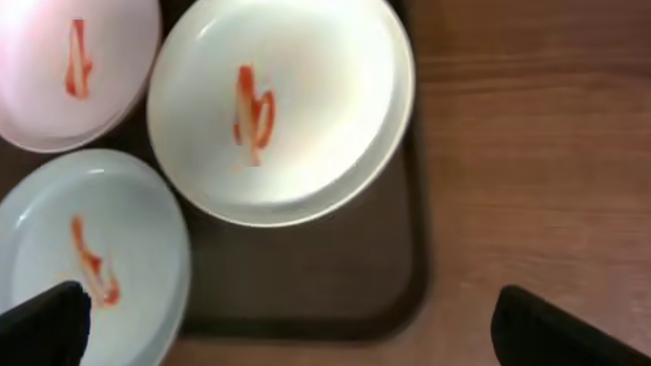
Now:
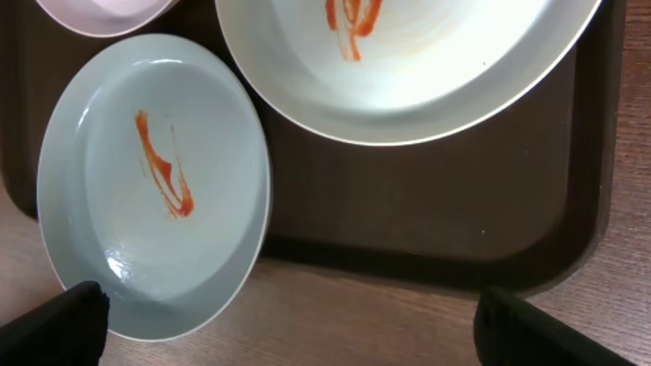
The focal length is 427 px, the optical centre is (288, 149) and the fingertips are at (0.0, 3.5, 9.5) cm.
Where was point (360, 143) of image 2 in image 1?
[261, 225]
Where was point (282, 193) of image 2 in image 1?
[200, 280]
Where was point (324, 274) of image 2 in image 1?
[233, 344]
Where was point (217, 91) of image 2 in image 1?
[147, 195]
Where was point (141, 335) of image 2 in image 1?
out of view
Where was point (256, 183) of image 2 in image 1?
[176, 270]
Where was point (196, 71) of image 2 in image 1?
[130, 180]
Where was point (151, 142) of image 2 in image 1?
[84, 240]
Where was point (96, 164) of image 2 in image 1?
[27, 261]
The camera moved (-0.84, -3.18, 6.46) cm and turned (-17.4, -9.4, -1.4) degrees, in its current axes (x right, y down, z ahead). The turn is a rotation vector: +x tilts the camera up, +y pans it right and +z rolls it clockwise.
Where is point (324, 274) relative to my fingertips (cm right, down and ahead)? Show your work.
Same point in image 1: (233, 344)
Lens distortion: small
With the camera's turn undone = (233, 344) rotated by (17.4, 9.4, 1.4) degrees = (303, 201)
Disparity in y = 201 − 274 = -73 px
Pixels from centre = 201 − 149 = 52 px
Depth = (focal length × move down − pixels from centre × move ahead) / disparity = (427 × (-3.18) − 52 × 6.46) / (-73) = (-1357.86 − 335.92) / (-73) = -1693.78 / (-73) = 23.2 cm
Right of the camera = (x − centre x) × depth / focal length = (324 − 288) × 23.2 / 427 = 2.0 cm
Down from the camera = (y − centre y) × depth / focal length = (274 − 149) × 23.2 / 427 = 6.8 cm
Offset = (right, down, depth) − fingertips = (2.0, 6.8, 23.2) − (0.0, 3.5, 9.5) = (2.0, 3.3, 13.7) cm
Would closing now pinch that exact spot? no
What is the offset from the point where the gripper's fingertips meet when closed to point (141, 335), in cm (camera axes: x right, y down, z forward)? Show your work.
Same point in image 1: out of view, so can't triangulate
Estimated depth ≈ 26.2 cm
Right of the camera = (x − centre x) × depth / focal length = (141 − 288) × 26.2 / 427 = -9.0 cm
Down from the camera = (y − centre y) × depth / focal length = (335 − 149) × 26.2 / 427 = 11.4 cm
Offset = (right, down, depth) − fingertips = (-9.0, 11.4, 26.2) − (0.0, 3.5, 9.5) = (-9.0, 7.9, 16.7) cm
Would closing now pinch that exact spot? no
